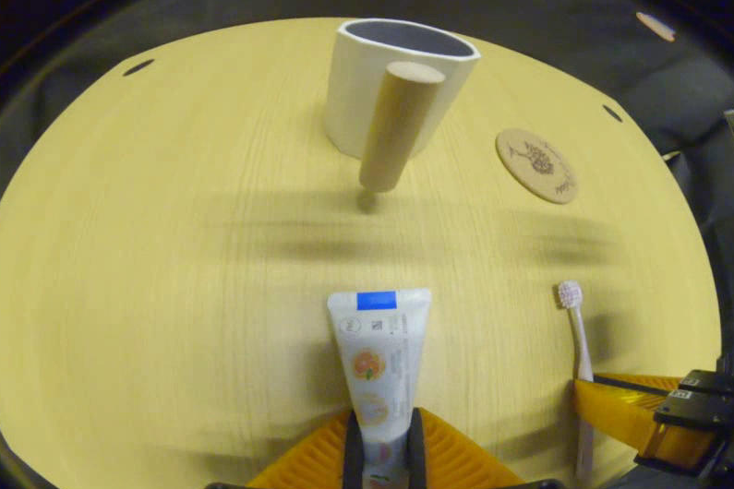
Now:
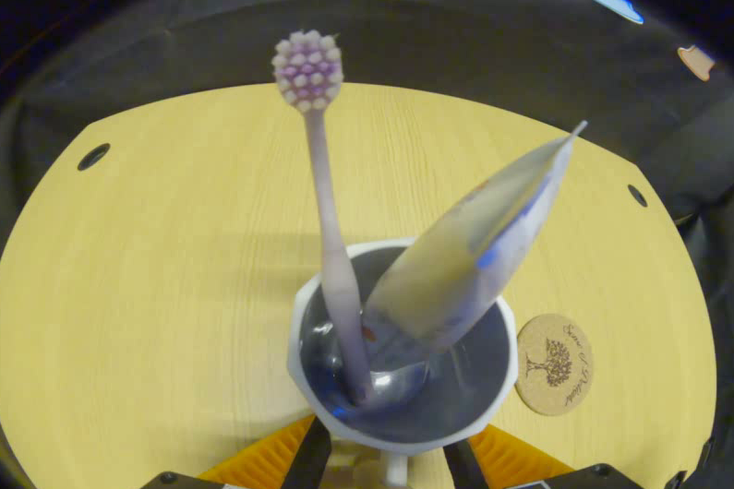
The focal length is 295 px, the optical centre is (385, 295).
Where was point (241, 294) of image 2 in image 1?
[270, 88]
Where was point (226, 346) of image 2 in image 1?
[252, 111]
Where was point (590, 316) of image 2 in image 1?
[564, 146]
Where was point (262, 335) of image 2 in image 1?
[284, 104]
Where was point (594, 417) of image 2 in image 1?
[590, 222]
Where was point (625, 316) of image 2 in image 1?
[600, 163]
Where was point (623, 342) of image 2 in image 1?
[603, 179]
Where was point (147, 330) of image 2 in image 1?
[180, 117]
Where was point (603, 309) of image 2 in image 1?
[576, 148]
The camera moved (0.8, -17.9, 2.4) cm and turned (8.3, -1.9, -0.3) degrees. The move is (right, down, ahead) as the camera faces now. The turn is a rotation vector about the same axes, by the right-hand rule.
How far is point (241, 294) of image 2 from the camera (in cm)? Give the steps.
In image 1: (270, 88)
Lens distortion: too large to triangulate
Depth ≈ 19.2 cm
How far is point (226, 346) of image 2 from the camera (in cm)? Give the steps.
In image 1: (252, 111)
Lens distortion: too large to triangulate
Depth ≈ 17.7 cm
